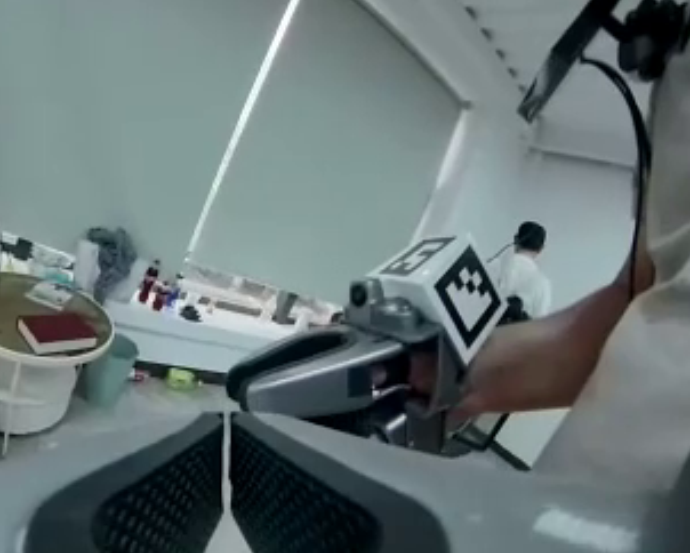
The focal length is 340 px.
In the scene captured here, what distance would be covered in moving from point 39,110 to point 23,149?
197 mm

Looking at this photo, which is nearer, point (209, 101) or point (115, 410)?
point (115, 410)

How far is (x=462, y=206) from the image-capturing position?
9.124 ft

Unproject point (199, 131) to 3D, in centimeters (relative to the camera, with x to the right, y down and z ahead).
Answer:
(-70.0, -73.8, 152.8)

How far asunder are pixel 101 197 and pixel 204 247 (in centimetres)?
61.3

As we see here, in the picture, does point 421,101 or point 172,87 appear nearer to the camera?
point 172,87

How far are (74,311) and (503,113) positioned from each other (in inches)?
131.96

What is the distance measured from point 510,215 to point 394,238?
1.455 metres

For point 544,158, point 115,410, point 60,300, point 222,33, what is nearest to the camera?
point 60,300

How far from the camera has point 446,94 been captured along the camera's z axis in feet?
8.396

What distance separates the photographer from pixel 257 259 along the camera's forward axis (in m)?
1.987

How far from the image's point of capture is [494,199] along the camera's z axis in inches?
121.45

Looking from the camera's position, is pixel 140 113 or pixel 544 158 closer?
pixel 140 113

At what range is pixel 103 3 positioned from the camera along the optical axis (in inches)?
40.26

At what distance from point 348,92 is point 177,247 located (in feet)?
4.601

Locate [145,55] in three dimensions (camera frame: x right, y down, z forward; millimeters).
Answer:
(-878, -1049, 1233)

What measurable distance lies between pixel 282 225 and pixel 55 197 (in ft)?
4.111

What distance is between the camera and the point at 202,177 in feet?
5.301

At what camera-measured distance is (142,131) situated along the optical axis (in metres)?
1.351

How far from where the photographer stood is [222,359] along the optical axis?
6.133ft

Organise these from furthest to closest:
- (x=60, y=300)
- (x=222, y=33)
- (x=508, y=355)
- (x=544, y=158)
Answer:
(x=544, y=158) > (x=222, y=33) > (x=60, y=300) > (x=508, y=355)

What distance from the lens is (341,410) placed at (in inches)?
8.09

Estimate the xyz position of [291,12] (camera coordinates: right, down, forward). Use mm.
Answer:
(-214, -1460, 1602)
